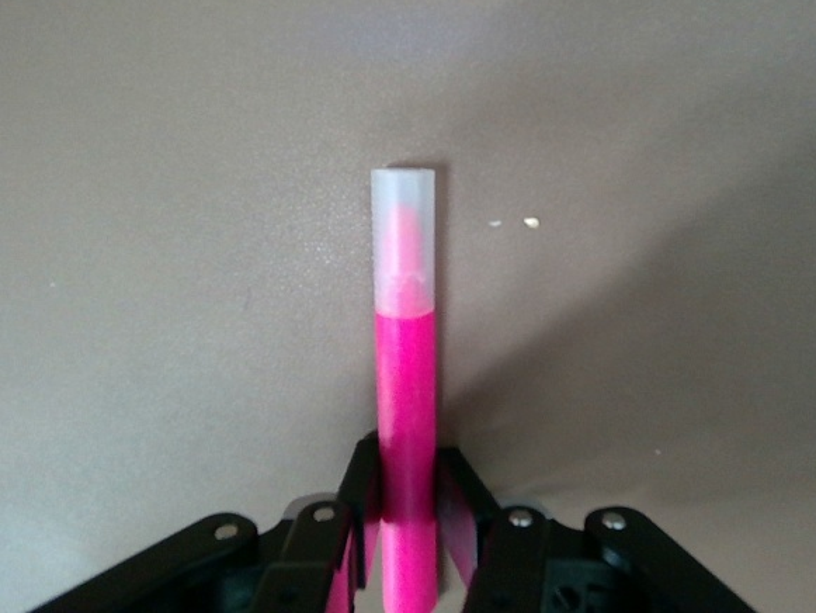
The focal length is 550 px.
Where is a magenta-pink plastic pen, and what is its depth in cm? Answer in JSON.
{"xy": [405, 402], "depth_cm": 14.0}
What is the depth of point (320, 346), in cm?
15.3
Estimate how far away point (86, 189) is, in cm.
15.4
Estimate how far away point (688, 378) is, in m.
0.137
